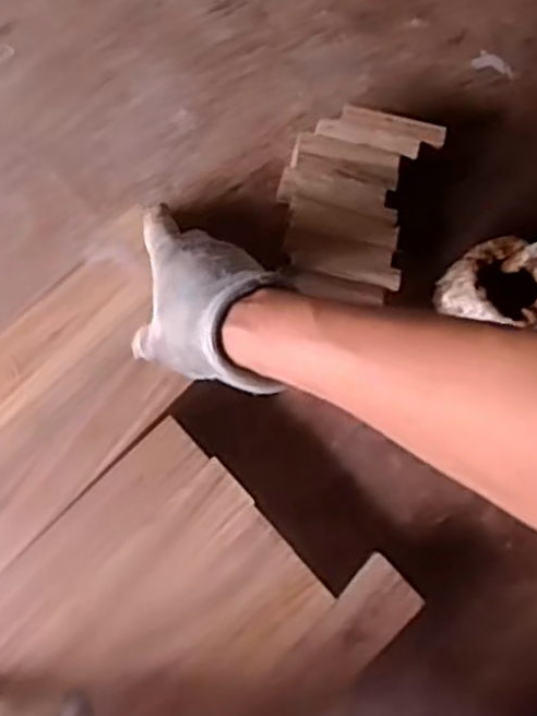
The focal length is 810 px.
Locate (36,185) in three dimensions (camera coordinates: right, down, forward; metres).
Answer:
(-0.191, -0.142, 0.643)

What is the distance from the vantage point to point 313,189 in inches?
24.44

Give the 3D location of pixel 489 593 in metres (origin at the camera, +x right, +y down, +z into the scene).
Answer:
(0.160, 0.167, 0.637)

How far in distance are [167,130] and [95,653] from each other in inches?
15.59

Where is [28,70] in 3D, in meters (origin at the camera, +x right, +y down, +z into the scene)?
(-0.203, -0.243, 0.647)

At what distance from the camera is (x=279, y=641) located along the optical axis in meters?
0.580

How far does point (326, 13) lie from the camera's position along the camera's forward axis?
2.206ft

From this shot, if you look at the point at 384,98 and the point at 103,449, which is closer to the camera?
the point at 103,449

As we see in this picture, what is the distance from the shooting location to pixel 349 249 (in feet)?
2.043

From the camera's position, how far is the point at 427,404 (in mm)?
390

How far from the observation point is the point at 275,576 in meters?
0.585

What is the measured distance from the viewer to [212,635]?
1.929 ft

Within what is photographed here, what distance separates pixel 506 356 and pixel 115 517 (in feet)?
1.100

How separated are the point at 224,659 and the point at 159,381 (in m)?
0.191

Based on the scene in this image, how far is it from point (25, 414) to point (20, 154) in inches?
8.49

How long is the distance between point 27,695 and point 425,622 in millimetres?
283

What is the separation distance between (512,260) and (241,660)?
0.330 meters

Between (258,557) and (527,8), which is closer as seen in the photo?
(258,557)

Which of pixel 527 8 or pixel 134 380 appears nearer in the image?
pixel 134 380

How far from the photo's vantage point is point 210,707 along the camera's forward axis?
0.589m

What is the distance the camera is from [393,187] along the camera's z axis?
622 millimetres
